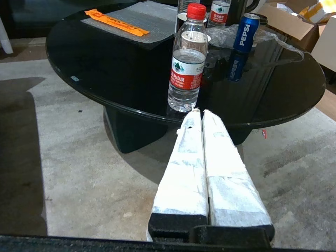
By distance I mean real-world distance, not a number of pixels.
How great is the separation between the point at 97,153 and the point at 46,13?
122.7 centimetres

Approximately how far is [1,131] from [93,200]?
0.537 metres

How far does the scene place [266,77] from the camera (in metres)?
0.658

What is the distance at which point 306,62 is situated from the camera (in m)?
0.777

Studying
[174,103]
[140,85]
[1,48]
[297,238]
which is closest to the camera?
[174,103]

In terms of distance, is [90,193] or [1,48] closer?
[90,193]

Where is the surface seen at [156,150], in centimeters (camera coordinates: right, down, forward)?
(-4.7, 10.4, 98.9)

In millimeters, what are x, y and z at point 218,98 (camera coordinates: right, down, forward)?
(124, -67, 550)

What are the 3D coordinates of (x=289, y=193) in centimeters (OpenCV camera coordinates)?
(48.8, 27.1, 88.2)

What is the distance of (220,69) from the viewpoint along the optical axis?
0.672 metres

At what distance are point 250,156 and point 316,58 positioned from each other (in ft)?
4.007

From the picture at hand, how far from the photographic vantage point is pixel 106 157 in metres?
0.932

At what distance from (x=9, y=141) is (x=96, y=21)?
59.4cm

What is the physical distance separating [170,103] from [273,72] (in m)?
0.395

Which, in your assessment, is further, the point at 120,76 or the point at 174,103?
the point at 120,76

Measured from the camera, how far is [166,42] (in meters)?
0.789

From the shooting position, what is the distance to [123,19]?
0.887 metres

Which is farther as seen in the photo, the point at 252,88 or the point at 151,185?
the point at 151,185

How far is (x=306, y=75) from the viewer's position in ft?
2.305

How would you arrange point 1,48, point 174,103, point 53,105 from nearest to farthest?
point 174,103 < point 53,105 < point 1,48

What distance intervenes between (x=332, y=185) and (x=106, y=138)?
3.285 feet

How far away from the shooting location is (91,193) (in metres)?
0.803

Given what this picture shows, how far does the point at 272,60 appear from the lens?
0.759 metres
